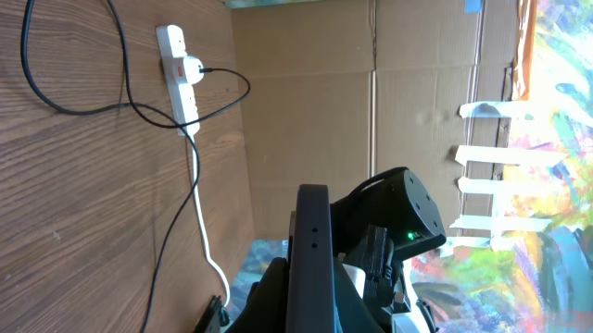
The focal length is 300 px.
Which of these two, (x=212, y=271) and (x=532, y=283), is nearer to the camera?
(x=212, y=271)

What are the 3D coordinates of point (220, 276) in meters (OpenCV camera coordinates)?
(-0.203, 0.286, 0.787)

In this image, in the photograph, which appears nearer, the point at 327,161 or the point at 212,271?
the point at 212,271

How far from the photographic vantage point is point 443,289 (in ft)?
3.607

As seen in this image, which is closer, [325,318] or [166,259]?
[325,318]

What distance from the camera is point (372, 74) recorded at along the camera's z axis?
0.917m

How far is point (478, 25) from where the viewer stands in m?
0.845

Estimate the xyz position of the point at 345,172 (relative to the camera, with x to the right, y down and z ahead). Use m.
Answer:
(0.160, 0.018, 1.017)

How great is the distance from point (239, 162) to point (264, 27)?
1.399 ft

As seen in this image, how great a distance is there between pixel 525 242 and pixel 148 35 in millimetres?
1239

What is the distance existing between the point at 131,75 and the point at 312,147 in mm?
623

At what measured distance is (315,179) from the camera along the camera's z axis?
1.038 meters

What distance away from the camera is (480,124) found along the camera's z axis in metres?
0.917

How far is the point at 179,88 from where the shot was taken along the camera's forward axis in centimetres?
56.9

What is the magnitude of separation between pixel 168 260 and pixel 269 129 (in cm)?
56.0

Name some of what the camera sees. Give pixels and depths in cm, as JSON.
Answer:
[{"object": "cardboard wall", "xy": [306, 92], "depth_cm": 95.7}, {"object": "phone", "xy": [310, 241], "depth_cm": 8.5}, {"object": "socket", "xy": [178, 88], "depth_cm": 56.9}]

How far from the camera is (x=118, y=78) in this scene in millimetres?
441

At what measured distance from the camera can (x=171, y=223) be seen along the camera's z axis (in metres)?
0.571
